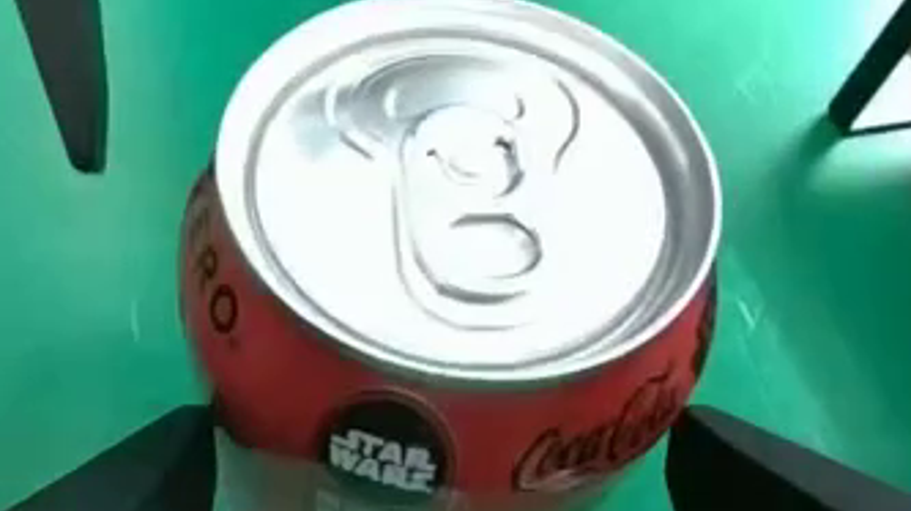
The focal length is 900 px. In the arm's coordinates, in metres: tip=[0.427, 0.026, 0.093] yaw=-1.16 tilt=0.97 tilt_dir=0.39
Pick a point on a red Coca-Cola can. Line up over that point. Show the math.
Red Coca-Cola can: pixel (452, 222)
Spot straight below the gripper: (464, 451)
Offset right in the picture ~ -0.004 m
Offset up in the picture ~ 0.011 m
Picture right, in the arm's axes = (cos(yaw), sin(yaw)) = (cos(-1.16), sin(-1.16)) = (0.399, -0.917)
Picture up, in the arm's axes = (-sin(yaw), cos(yaw)) = (0.917, 0.399)
Move = offset right * picture right + offset up * picture up = -0.004 * (0.399, -0.917) + 0.011 * (0.917, 0.399) = (0.008, 0.008) m
Target = tip + move = (0.427, 0.026) + (0.008, 0.008) = (0.435, 0.034) m
Length of the move = sqrt(0.008**2 + 0.008**2) = 0.011 m
Lined up to begin with (within 0.02 m)? 0.011 < 0.02, so yes
